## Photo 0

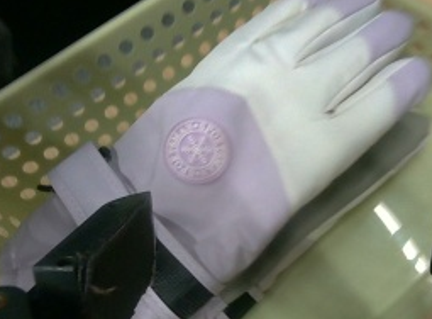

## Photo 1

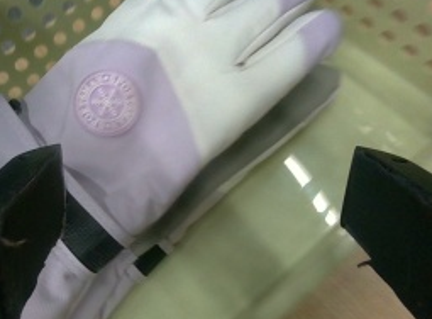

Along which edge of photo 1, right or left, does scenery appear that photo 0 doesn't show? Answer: right
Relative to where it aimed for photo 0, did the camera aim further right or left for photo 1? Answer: right
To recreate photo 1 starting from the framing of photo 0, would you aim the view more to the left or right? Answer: right
